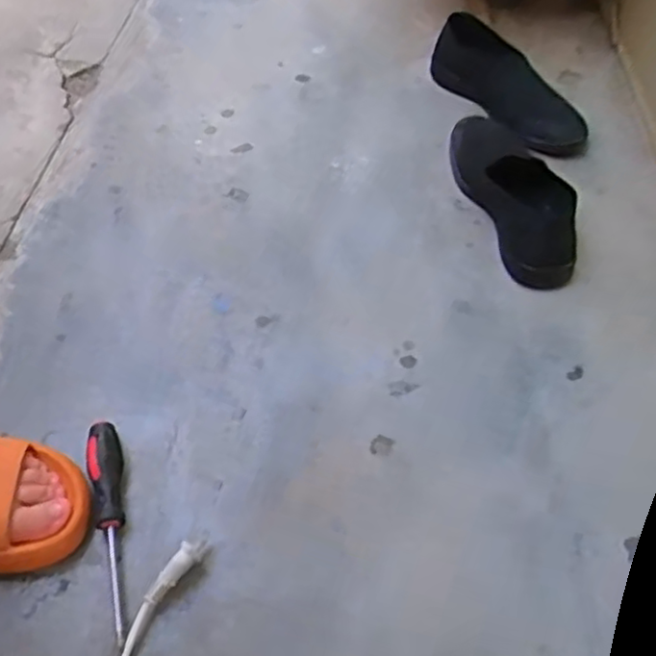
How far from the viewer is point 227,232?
2.639 ft

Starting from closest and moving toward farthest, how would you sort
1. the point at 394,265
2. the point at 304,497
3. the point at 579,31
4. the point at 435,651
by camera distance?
the point at 435,651, the point at 304,497, the point at 394,265, the point at 579,31

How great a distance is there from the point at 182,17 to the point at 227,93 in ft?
0.819

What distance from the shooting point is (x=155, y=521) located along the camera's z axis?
1.870ft

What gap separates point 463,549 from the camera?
1.801 feet

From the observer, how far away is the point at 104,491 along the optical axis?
1.842 ft

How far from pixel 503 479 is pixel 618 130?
1.701 ft

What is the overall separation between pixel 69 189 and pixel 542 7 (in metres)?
0.771

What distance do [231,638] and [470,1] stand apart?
3.347ft

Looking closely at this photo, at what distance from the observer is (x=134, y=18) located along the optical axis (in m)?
1.127

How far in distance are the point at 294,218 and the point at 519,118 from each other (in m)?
0.325

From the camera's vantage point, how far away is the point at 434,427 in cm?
61.9

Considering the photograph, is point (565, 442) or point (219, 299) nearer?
point (565, 442)

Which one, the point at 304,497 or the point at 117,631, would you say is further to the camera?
the point at 304,497

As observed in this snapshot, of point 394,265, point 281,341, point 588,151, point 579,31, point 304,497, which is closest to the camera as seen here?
point 304,497

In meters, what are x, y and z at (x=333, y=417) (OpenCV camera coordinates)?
(0.005, 0.084, 0.631)

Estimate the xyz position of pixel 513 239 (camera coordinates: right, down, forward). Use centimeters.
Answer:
(20.7, -9.9, 75.1)

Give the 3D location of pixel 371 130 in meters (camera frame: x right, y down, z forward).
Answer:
(0.059, -0.266, 0.905)

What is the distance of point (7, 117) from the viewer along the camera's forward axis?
949 millimetres

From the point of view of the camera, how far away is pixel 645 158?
2.636 feet

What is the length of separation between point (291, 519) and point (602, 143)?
61.7 cm

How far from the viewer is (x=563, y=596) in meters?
0.520

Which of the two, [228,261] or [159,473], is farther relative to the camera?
[228,261]
